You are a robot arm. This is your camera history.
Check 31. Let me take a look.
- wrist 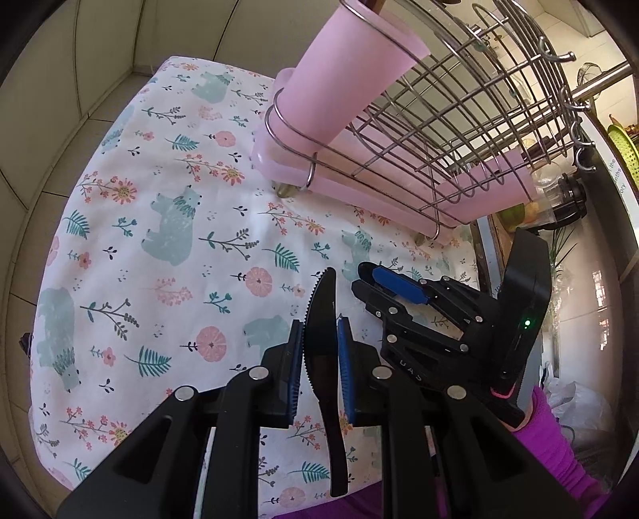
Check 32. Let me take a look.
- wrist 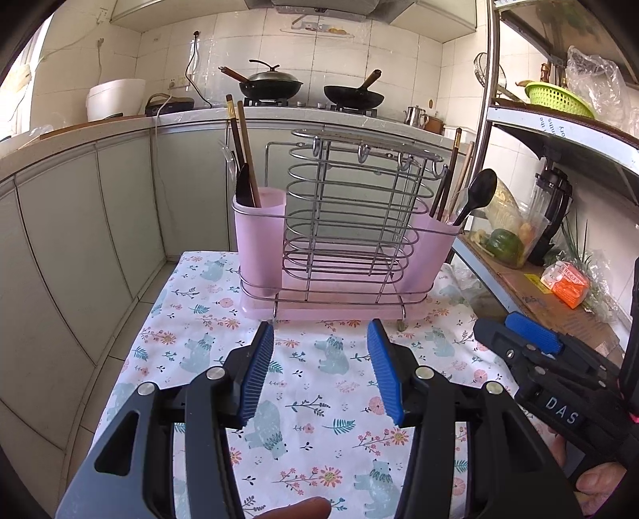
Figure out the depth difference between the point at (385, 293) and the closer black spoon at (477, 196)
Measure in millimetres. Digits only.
75
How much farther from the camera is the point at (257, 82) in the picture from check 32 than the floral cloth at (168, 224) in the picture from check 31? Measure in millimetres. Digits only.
732
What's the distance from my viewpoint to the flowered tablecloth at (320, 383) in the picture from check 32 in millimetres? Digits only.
250
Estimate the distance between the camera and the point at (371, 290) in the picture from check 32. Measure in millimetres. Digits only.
341
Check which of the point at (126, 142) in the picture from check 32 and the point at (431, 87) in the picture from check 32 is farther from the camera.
point at (431, 87) in the picture from check 32
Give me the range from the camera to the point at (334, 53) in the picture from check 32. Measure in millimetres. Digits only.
1075
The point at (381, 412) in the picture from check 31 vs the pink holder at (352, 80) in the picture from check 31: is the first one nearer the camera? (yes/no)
Yes.
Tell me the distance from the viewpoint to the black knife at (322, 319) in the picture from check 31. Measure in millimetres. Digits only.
116
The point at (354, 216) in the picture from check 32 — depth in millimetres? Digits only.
1089
